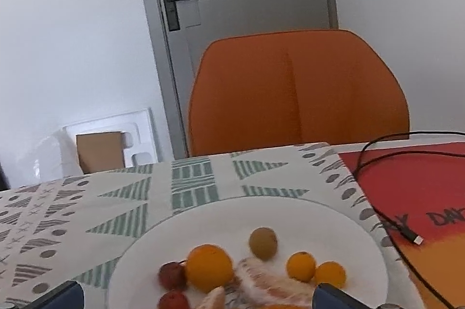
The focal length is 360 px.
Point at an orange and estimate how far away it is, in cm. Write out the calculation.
Pixel: (208, 264)
Endpoints: (186, 277), (229, 257)
Size in the image = sqrt((229 - 186)**2 + (277 - 257)**2) = 47 px
Actual size ~ 3.6 cm
Depth = focal length * actual size / size in the image = 360 * 3.6 / 47 = 27.6 cm
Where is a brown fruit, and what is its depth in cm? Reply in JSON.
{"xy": [264, 242], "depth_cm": 29.7}
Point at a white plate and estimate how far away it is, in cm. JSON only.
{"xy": [304, 225], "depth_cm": 30.3}
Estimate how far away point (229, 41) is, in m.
0.716
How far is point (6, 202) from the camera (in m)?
0.518
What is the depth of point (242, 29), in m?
1.494
